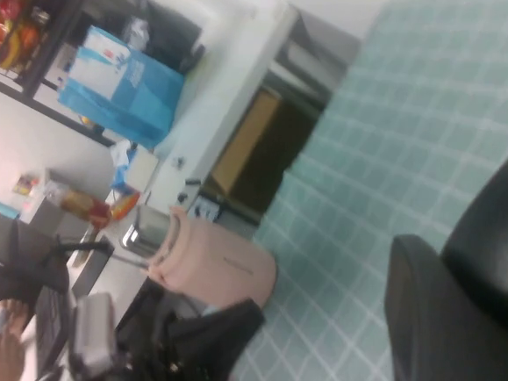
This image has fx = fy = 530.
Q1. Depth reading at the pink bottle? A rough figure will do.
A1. Looks like 74 centimetres.

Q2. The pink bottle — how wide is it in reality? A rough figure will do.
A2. Around 11 centimetres, I'd say.

